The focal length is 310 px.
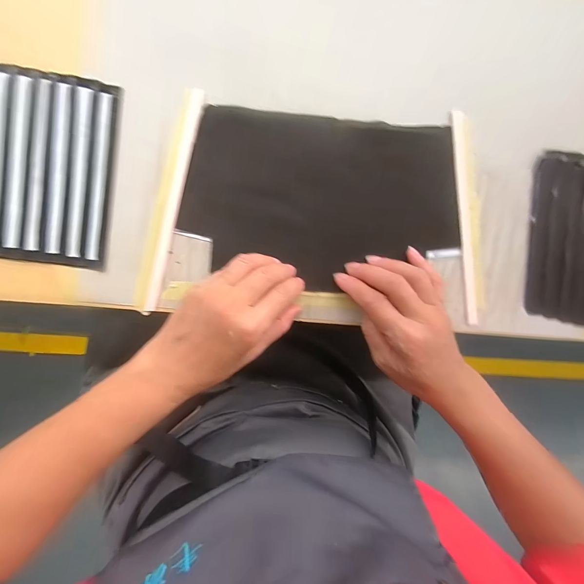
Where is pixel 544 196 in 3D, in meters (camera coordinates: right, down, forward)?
(0.264, -0.100, 0.320)

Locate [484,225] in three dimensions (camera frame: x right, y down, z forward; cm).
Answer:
(20.2, -7.0, 32.1)

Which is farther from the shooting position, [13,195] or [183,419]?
[183,419]

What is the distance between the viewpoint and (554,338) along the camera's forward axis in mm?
326

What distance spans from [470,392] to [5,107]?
0.503m

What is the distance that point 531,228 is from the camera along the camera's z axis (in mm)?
321

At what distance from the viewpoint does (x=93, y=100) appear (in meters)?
0.286

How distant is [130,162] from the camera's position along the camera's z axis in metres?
0.292

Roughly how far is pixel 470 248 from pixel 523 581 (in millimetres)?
266

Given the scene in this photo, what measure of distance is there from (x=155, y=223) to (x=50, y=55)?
242mm

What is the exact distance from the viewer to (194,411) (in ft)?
1.263

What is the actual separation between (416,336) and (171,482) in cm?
28.7

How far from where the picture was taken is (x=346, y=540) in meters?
0.173

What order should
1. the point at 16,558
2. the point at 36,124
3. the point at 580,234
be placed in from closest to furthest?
1. the point at 16,558
2. the point at 36,124
3. the point at 580,234

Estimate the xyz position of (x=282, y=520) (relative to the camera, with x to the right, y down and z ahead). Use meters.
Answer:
(-0.006, 0.141, 0.190)

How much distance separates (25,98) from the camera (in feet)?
0.916

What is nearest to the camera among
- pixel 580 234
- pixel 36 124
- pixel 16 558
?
pixel 16 558

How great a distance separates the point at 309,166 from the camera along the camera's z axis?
340 millimetres

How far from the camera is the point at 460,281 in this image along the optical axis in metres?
0.319

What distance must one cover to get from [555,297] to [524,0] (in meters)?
0.445

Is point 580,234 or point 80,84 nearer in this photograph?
point 80,84

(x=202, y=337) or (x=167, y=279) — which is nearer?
(x=202, y=337)

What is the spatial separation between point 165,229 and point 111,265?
0.208ft
